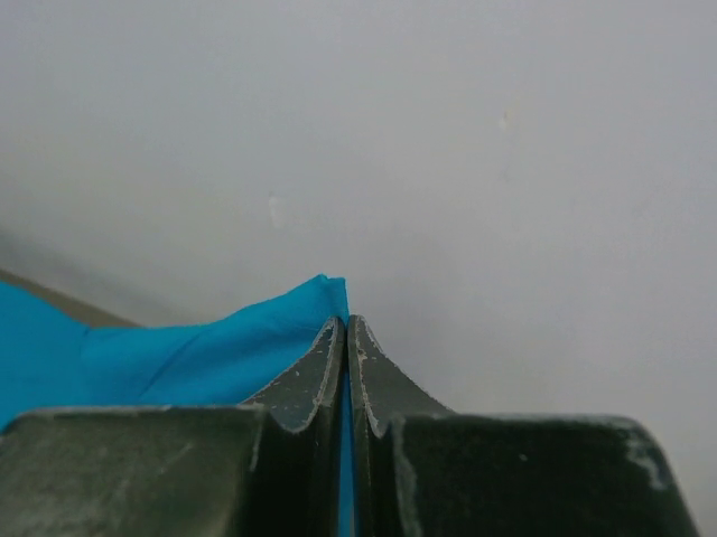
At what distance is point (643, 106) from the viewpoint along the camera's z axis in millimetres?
205

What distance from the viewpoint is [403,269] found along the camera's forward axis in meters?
0.29

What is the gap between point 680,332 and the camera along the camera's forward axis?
0.25m

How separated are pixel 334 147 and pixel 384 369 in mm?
195

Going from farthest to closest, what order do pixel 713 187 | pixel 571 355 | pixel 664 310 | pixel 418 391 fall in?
pixel 571 355, pixel 664 310, pixel 713 187, pixel 418 391

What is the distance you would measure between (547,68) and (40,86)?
1.142ft

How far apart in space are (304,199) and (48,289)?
1.072 ft

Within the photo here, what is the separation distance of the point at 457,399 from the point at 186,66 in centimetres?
29.9

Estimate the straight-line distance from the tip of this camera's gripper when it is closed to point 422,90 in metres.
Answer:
0.15

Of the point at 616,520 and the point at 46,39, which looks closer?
the point at 616,520

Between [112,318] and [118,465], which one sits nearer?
[118,465]

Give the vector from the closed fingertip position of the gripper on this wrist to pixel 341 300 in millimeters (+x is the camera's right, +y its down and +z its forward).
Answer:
(-3, -10, 9)

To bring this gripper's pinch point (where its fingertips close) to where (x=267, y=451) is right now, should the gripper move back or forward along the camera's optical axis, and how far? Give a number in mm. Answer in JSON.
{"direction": "back", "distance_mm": 116}

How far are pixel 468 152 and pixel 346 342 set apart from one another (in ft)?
0.52

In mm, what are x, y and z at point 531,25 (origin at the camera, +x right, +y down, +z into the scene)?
(81, -116, 204)

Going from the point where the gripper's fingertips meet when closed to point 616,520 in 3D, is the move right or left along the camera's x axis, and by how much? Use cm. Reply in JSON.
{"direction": "right", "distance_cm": 2.1}

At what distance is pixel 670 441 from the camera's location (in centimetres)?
28.8

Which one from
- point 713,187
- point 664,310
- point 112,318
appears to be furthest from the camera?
point 112,318

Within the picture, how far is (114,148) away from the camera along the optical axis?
1.075 feet

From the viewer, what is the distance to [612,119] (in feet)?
0.69

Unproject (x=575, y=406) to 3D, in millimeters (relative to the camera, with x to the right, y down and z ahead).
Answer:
(150, 93, 300)

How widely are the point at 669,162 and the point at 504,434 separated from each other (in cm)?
23.7

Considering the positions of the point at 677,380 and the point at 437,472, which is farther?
the point at 677,380

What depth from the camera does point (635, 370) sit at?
272 mm

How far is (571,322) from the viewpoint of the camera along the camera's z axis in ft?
0.89

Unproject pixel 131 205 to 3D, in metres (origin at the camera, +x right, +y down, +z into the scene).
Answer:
(-0.182, -0.054, 0.350)

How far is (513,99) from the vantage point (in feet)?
0.73
